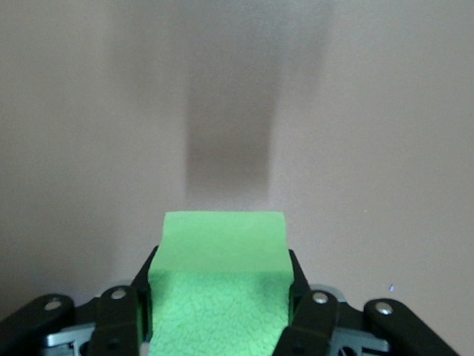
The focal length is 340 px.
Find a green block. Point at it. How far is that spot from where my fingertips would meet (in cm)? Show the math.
Where the fingertips would meet: at (224, 276), depth ≈ 16.4 cm
Green block: at (221, 271), depth ≈ 12.9 cm
Ahead = object depth − fingertip depth = 12.9 − 16.4 = -3.5 cm
Right of the fingertips ≈ 0.1 cm
Down from the fingertips ≈ -1.6 cm
Distance = √(ahead² + right² + down²) = √((-3.5)² + 0.1² + (-1.6)²) = 3.8 cm
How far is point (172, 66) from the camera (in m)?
0.24
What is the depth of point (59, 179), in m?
0.26
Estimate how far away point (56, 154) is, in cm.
25.2
